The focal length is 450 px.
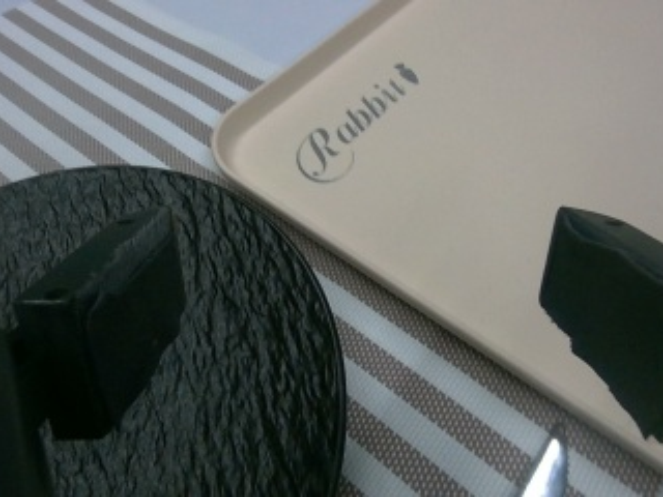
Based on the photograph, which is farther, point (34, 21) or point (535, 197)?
point (34, 21)

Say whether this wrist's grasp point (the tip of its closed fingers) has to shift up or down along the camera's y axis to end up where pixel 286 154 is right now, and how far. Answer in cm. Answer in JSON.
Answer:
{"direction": "up", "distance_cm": 4.4}

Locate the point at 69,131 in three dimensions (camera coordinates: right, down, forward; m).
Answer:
(-0.145, -0.065, 0.249)

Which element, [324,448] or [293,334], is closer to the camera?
[324,448]

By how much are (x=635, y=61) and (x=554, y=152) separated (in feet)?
0.33

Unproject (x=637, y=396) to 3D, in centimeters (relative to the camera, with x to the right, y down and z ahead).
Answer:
(5.3, 2.6, 7.7)

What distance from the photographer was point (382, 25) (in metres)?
0.29

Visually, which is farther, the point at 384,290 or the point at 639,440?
the point at 384,290

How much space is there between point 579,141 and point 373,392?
168 mm

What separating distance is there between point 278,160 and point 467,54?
0.454ft

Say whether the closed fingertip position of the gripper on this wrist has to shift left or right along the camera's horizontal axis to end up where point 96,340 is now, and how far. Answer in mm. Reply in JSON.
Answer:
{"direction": "left", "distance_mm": 41}

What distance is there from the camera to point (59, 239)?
0.19 meters

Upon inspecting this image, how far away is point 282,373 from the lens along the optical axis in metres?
0.15

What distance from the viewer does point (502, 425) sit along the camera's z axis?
0.16 meters

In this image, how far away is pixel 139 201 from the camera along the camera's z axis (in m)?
0.20

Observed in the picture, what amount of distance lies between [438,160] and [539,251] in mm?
67

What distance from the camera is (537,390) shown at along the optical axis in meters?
0.17

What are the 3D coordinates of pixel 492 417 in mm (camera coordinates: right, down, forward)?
(58, 61, 162)

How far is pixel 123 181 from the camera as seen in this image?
0.663 ft

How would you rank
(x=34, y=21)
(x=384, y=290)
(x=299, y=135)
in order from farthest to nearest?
(x=34, y=21) > (x=299, y=135) > (x=384, y=290)

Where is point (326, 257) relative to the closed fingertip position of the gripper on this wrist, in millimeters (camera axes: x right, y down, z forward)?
(-8, 9, 92)

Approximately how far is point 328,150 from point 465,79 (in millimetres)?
96

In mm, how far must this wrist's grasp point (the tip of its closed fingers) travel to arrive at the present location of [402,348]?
86

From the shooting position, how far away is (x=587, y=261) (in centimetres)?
8.6

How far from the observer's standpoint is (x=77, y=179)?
202 mm

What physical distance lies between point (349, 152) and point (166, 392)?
14.1 centimetres

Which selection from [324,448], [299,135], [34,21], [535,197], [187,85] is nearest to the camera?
[324,448]
